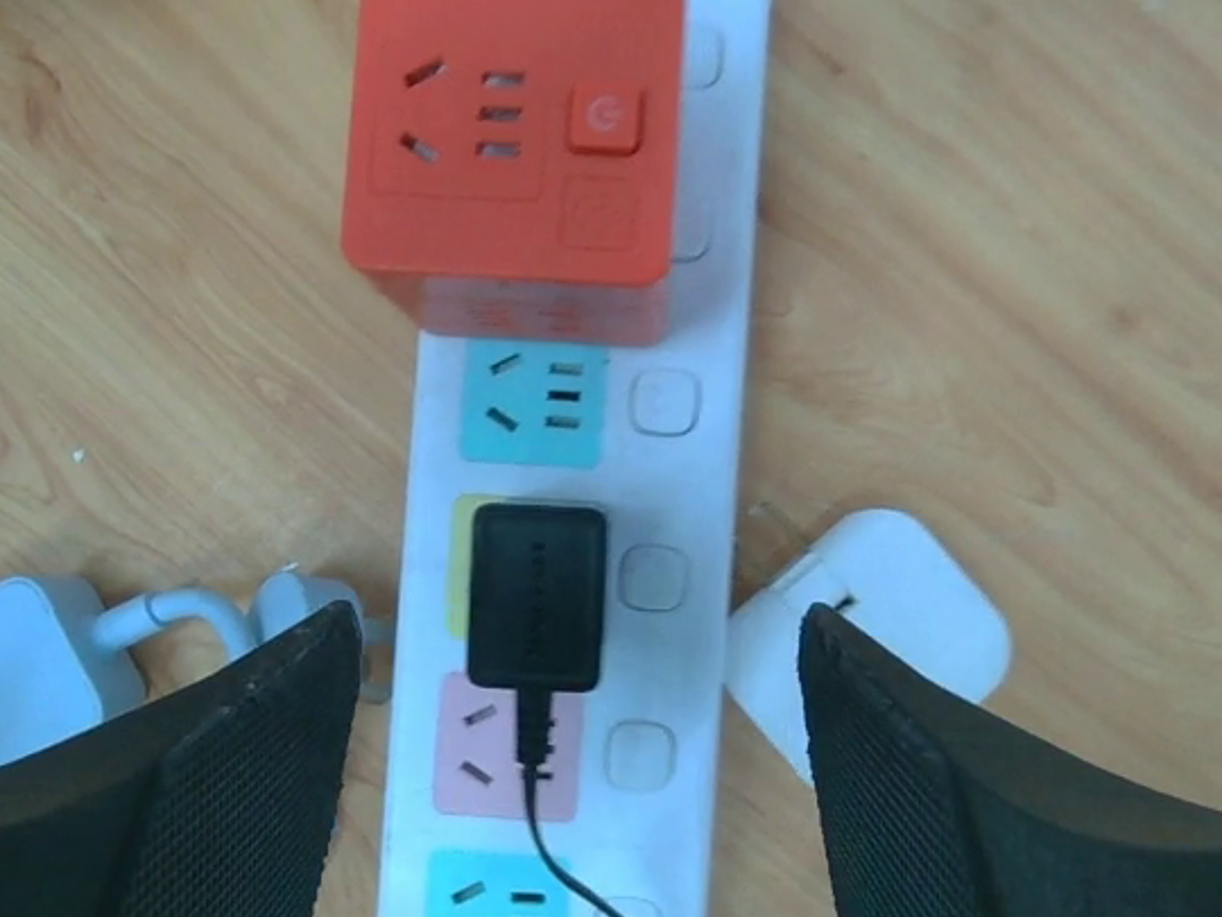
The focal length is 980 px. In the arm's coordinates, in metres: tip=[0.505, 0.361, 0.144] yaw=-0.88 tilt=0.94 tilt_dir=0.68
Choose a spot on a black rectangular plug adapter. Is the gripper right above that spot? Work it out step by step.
Black rectangular plug adapter: at (537, 573)
Where the gripper would land: (583, 611)
Offset right in the image ~ -0.008 m
Offset up in the image ~ 0.007 m
Image right, in the arm's axes = (cos(yaw), sin(yaw)) = (cos(-0.88), sin(-0.88)) = (0.637, -0.771)
Image up, in the arm's axes = (-sin(yaw), cos(yaw)) = (0.771, 0.637)
Move = offset right * image right + offset up * image up = -0.008 * (0.637, -0.771) + 0.007 * (0.771, 0.637) = (0.000, 0.011) m
Target = tip + move = (0.505, 0.361) + (0.000, 0.011) = (0.505, 0.372) m
Distance to move = sqrt(0.000**2 + 0.011**2) = 0.011 m
Lined up (within 0.02 m)? 0.011 < 0.02, so yes
